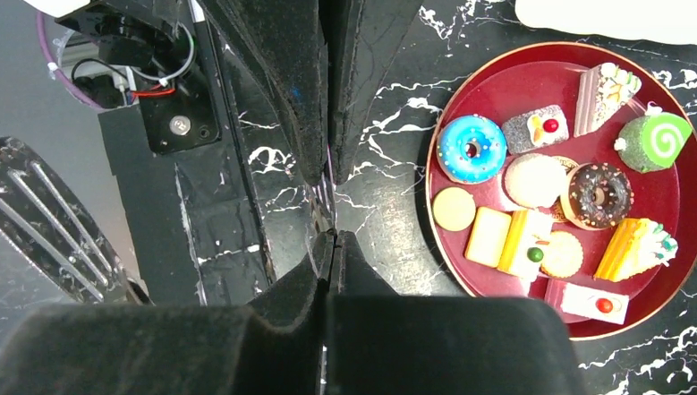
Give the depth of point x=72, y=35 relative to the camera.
Its depth is about 39.5 cm.
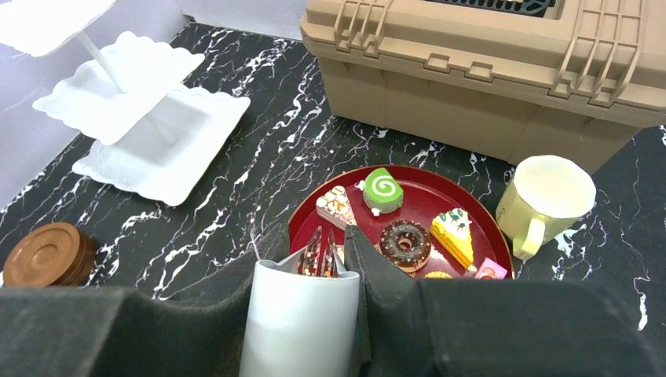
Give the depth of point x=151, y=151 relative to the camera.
Its depth is about 61.5 cm.
